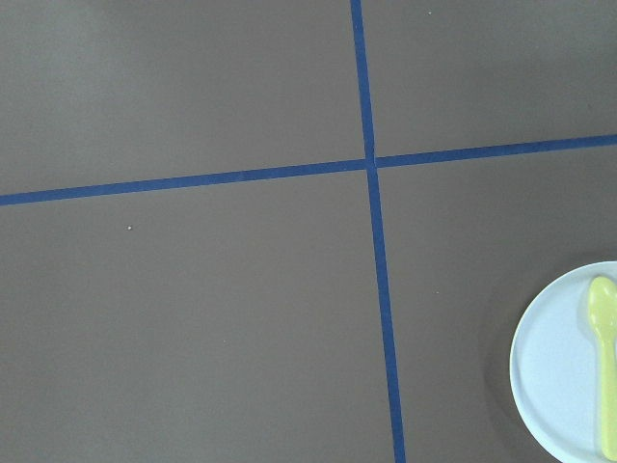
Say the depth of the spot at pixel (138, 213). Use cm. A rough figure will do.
43
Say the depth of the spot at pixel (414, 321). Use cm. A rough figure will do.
42
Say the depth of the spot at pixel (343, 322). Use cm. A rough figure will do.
42
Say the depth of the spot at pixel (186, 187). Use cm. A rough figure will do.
43
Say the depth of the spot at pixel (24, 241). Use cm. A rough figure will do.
43
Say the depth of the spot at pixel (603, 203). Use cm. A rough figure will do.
41
